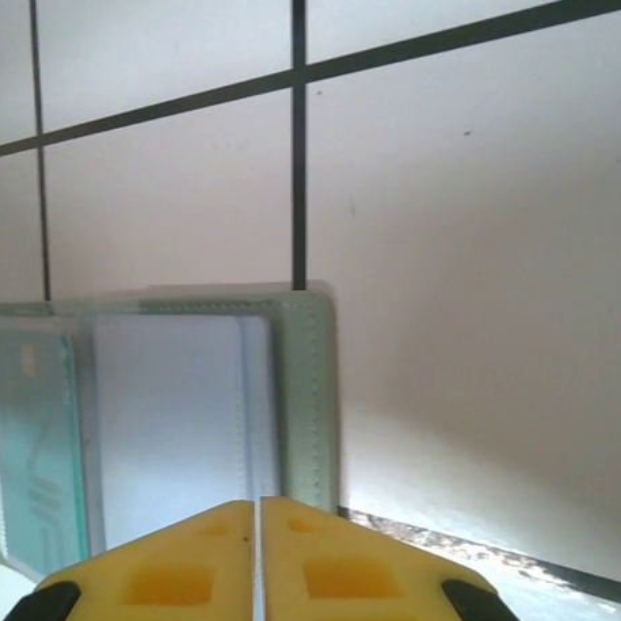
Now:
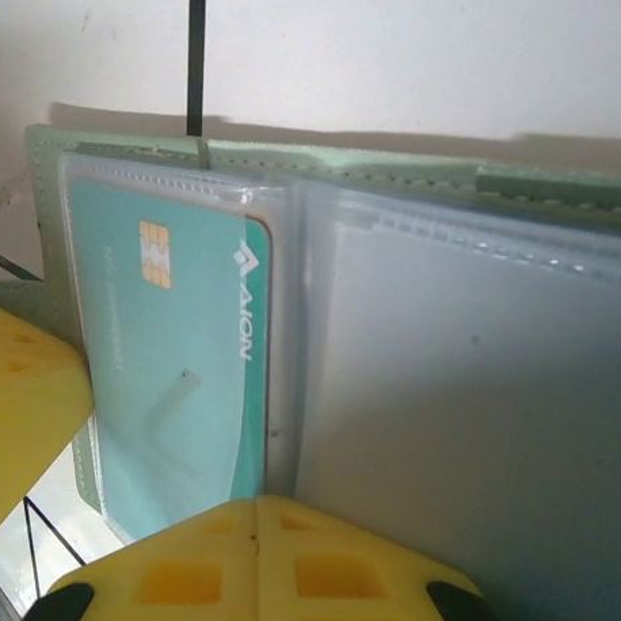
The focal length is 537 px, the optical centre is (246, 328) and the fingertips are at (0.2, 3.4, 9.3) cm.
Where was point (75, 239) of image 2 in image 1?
out of view
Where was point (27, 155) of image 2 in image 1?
out of view
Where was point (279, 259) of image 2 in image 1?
[76, 350]
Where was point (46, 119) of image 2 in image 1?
out of view
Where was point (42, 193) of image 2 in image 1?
out of view
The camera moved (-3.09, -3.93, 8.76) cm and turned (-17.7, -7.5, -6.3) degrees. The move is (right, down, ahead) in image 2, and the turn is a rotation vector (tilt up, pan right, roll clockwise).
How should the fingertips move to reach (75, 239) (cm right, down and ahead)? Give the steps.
Match in image 1: out of view, so can't triangulate
Depth ≈ 11.3 cm
Right of the camera = (x − centre x) × depth ÷ focal length = (75 − 246) × 11.3 ÷ 537 = -3.6 cm
Down from the camera = (y − centre y) × depth ÷ focal length = (239 − 328) × 11.3 ÷ 537 = -1.9 cm
Offset = (right, down, depth) − fingertips = (-3.6, -1.9, 11.3) − (0.2, 3.4, 9.3) = (-3.8, -5.3, 2.0) cm
Between the fingers? no
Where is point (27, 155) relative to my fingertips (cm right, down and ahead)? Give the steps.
Match in image 1: out of view, so can't triangulate
Depth ≈ 12.3 cm
Right of the camera = (x − centre x) × depth ÷ focal length = (27 − 246) × 12.3 ÷ 537 = -5.0 cm
Down from the camera = (y − centre y) × depth ÷ focal length = (155 − 328) × 12.3 ÷ 537 = -4.0 cm
Offset = (right, down, depth) − fingertips = (-5.0, -4.0, 12.3) − (0.2, 3.4, 9.3) = (-5.2, -7.4, 3.0) cm
Between the fingers? no
